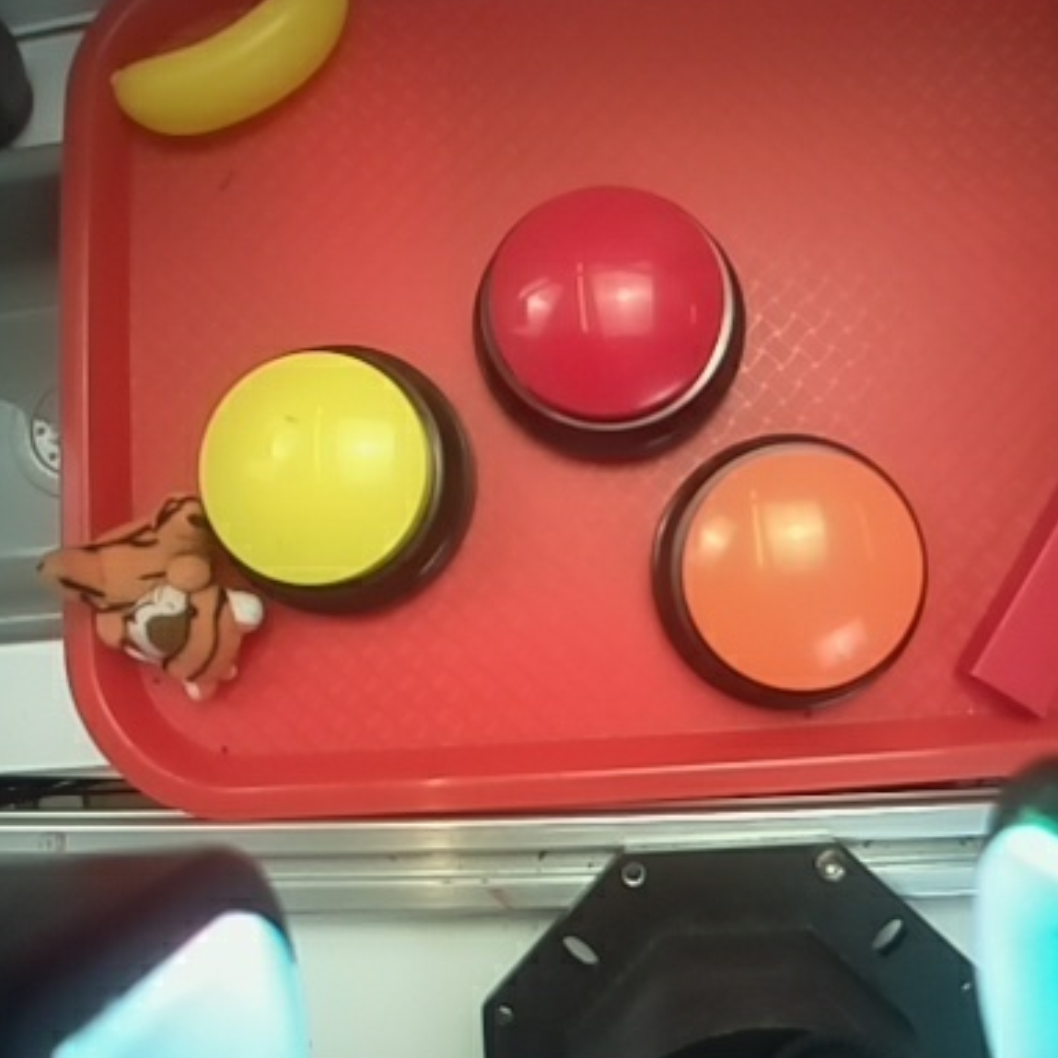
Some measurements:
Operator: Would turning the camera left reduce the error in centring the red tray seen at (x=970, y=153)?
Robot: no
Operator: Which half of the photo could you skip when looking for the banana, right or left?
Robot: right
Operator: Is the banana lost if only the left half of the frame is kept?
Robot: no
Operator: Panning which way, right or left, would carry the red tray seen at (x=970, y=153) out of view before it ever reaches the centre?
Robot: left
